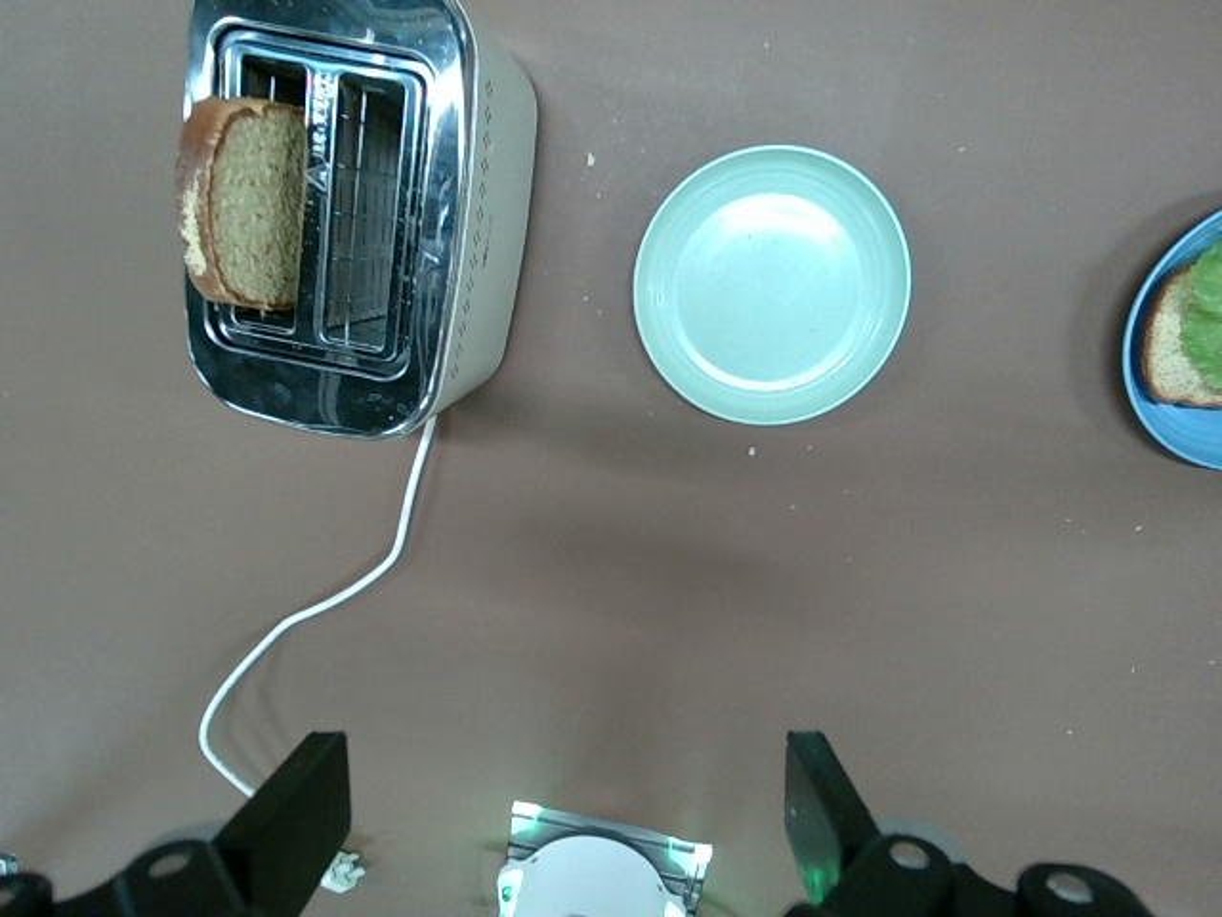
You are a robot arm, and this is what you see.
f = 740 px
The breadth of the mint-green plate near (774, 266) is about 0.197 metres.
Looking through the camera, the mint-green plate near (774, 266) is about 0.547 metres away.
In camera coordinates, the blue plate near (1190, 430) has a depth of 0.549 metres.
